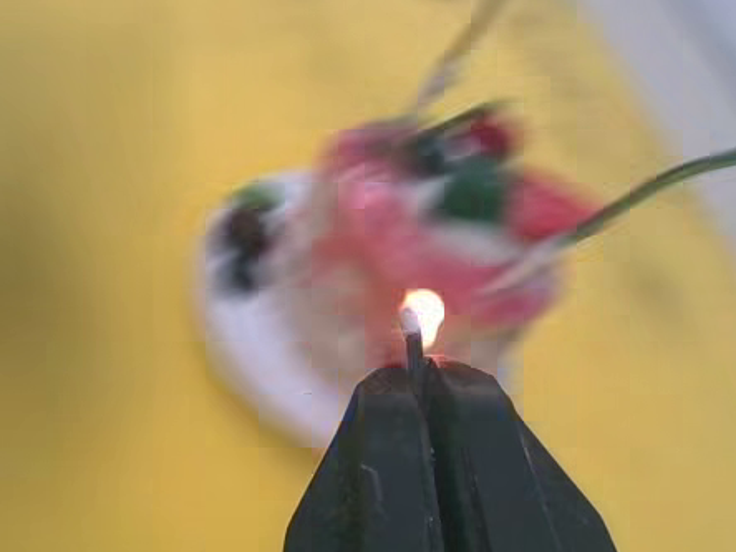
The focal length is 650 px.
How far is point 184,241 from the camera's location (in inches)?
8.72

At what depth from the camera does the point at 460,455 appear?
7.1cm

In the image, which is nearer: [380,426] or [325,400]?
[380,426]

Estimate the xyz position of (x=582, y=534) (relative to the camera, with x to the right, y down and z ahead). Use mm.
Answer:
(21, 26, 64)

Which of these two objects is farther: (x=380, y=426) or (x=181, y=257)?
(x=181, y=257)

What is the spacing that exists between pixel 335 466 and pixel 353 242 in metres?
0.122

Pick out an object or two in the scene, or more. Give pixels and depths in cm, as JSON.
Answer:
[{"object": "short match", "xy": [415, 347], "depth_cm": 9.9}]

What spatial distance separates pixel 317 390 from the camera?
7.98 inches

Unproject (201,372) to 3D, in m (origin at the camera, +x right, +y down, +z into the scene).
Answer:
(-0.051, 0.029, 0.196)

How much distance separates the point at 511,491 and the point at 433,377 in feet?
0.076

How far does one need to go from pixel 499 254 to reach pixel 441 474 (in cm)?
11.3

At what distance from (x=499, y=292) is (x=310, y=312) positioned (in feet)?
0.200

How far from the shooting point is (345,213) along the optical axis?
0.628 ft

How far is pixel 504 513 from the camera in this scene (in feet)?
0.210

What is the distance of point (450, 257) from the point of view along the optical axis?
0.590 feet

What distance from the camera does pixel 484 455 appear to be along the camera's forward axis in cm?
7.0

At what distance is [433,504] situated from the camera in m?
0.065
